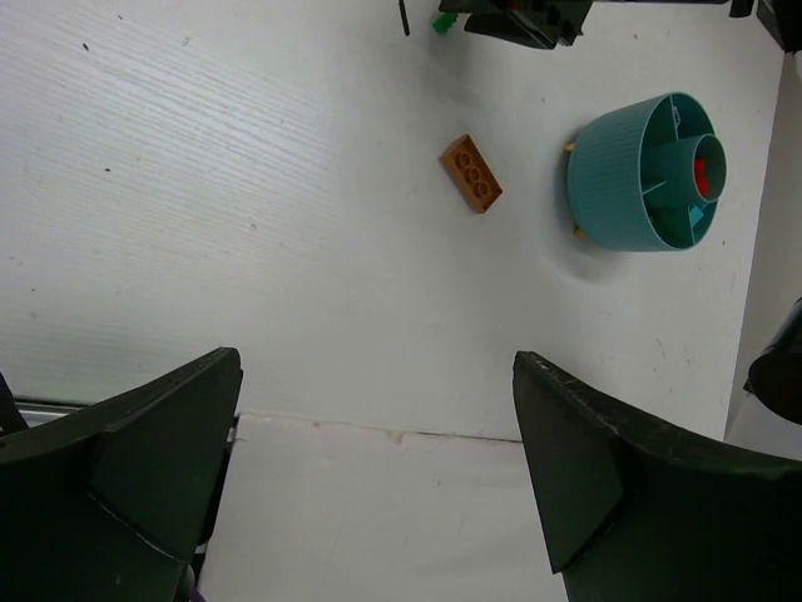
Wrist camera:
nearest to the jaws — the teal bowl seen at <647, 166> or the orange lego seen at <464, 162>?
Answer: The orange lego.
